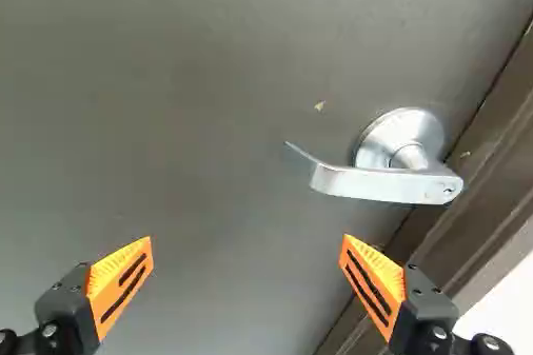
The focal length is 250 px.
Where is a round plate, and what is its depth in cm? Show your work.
Pixel: (402, 127)
Endpoints: (356, 145), (443, 128)
Size in pixels = √((443 − 356)² + (145 − 128)²) = 89 px
Physical size ≈ 8.2 cm
Distance from the camera = focal length × physical size / size in pixels = 250 × 8.2 / 89 = 23.0 cm
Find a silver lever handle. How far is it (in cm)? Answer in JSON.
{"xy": [388, 173], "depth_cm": 18.7}
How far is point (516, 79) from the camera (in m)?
0.20
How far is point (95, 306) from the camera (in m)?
0.12
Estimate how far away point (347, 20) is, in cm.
19.0
